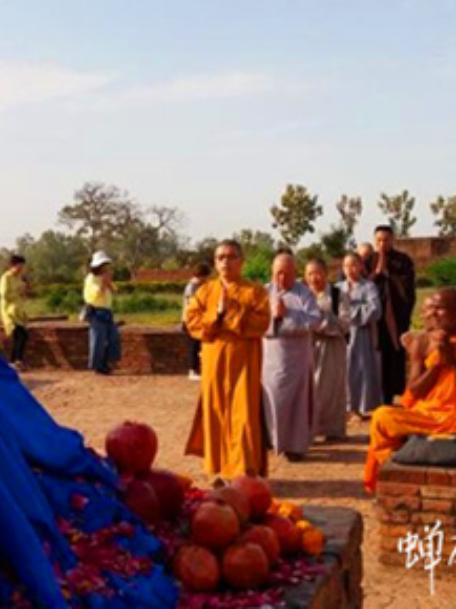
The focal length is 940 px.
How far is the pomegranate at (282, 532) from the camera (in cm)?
285.5
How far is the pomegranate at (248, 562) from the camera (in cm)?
257.8
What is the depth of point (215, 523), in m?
2.666
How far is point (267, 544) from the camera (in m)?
2.705
